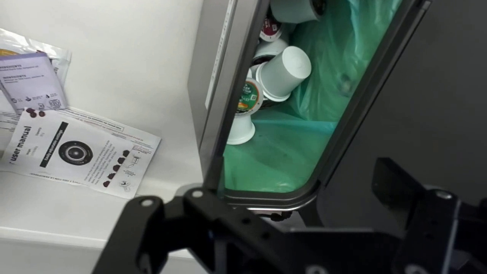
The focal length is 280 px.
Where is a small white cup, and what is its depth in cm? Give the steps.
Location: (281, 73)
Endpoints: (274, 57), (294, 88)
Size in pixels = sqrt((294 - 274)^2 + (88 - 57)^2) = 37 px
Real size ≈ 3.9 cm
Distance from the camera = focal length * real size / size in pixels = 280 * 3.9 / 37 = 29.5 cm
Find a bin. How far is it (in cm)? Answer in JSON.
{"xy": [230, 21], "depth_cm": 21.3}
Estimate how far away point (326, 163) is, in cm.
26.3
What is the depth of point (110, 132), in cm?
41.0
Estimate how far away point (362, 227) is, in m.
0.24
